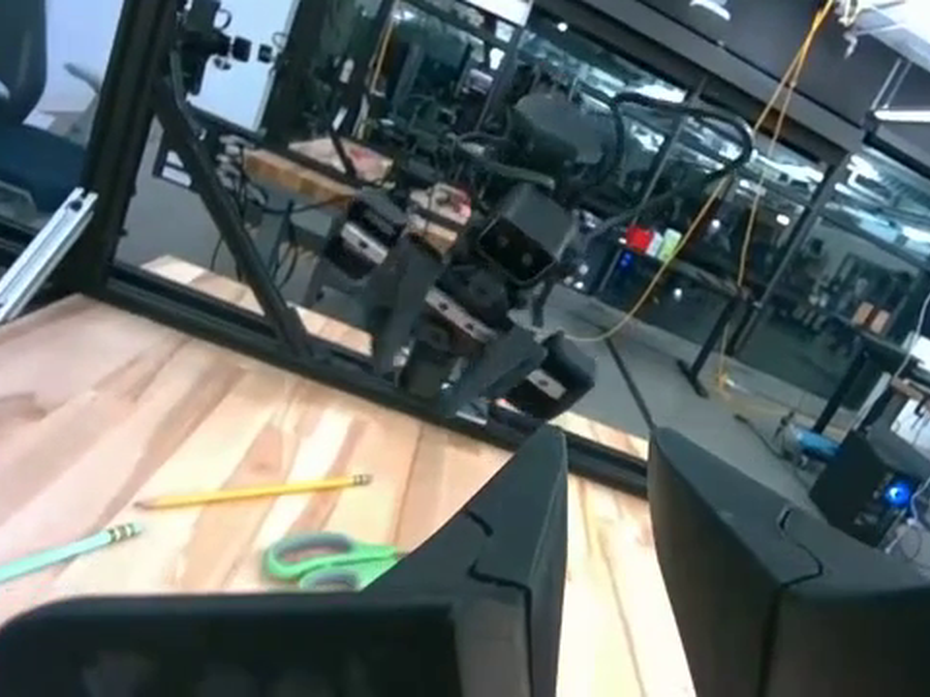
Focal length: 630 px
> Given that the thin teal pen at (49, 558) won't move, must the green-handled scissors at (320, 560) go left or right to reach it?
left
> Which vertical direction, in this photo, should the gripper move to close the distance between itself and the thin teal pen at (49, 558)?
down
